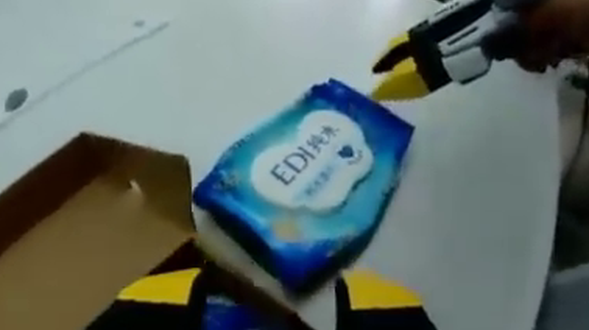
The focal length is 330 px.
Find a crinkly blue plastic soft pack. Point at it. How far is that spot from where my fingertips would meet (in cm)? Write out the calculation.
Where the fingertips would meet: pixel (264, 251), depth ≈ 12.4 cm
Crinkly blue plastic soft pack: pixel (301, 189), depth ≈ 23.8 cm
Forward = object depth − fingertip depth = 23.8 − 12.4 = 11.4 cm
Right of the fingertips ≈ 2.5 cm
Down from the fingertips ≈ -0.3 cm
Distance = √(forward² + right² + down²) = √(11.4² + 2.5² + (-0.3)²) = 11.7 cm
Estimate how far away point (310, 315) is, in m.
0.208
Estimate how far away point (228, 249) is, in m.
0.240
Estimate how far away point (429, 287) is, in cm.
22.1
